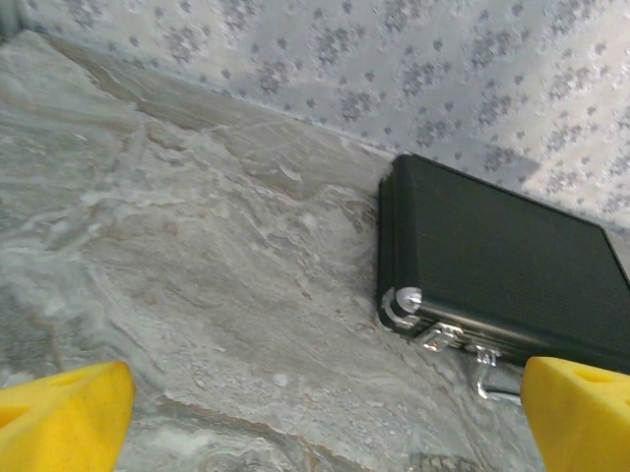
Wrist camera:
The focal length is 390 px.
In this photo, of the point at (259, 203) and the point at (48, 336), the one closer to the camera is the point at (48, 336).
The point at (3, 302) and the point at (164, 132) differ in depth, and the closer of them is the point at (3, 302).
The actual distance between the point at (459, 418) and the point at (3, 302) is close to 14.6 inches.
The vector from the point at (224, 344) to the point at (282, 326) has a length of 2.0 inches.
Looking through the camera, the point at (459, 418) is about 13.3 inches away.
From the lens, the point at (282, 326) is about 13.1 inches away.
